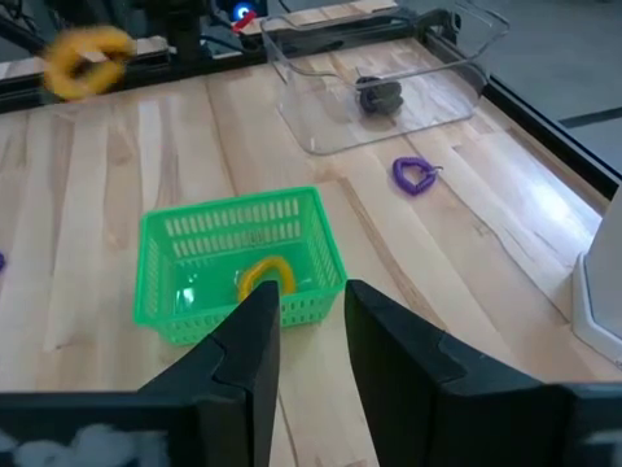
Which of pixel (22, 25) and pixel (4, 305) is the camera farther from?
Pixel (22, 25).
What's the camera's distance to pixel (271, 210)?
374 mm.
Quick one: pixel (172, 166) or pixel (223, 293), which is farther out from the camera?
Pixel (172, 166).
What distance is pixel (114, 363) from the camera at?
318 mm.
